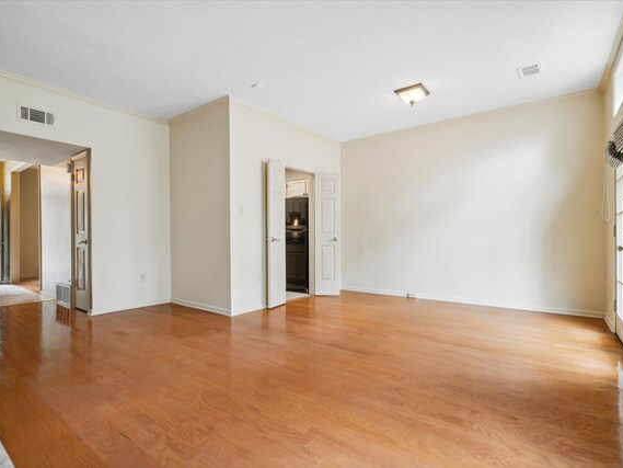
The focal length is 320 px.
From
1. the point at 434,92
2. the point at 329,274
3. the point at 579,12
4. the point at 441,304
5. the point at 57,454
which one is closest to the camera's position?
the point at 57,454

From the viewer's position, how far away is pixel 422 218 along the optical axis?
552 cm

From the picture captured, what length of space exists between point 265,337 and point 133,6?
3.25 metres

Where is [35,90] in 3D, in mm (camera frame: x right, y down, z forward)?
(-3360, -1747, 3945)

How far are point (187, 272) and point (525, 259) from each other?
5.03 meters

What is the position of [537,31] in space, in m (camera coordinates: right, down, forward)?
(2.09, -1.88, 2.98)

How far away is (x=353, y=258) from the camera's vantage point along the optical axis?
636cm

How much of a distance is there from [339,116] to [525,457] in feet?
15.3

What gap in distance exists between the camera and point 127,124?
4826 millimetres

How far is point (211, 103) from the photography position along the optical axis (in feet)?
15.1

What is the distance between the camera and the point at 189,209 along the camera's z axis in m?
4.97

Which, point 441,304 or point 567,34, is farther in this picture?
point 441,304

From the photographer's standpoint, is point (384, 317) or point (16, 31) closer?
point (16, 31)

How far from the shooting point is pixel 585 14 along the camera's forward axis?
2.75 m

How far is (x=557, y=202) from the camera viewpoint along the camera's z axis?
14.5 ft

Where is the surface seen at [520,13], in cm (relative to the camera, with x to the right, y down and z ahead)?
(178, -188, 274)

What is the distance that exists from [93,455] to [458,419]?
79.1 inches

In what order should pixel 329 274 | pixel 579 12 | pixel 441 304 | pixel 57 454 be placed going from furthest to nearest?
pixel 329 274
pixel 441 304
pixel 579 12
pixel 57 454

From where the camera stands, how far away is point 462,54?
3.35 meters

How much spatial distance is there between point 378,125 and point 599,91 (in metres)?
2.94

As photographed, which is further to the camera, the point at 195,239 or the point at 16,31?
the point at 195,239

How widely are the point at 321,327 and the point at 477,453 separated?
238 centimetres

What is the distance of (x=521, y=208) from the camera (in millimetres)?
4676
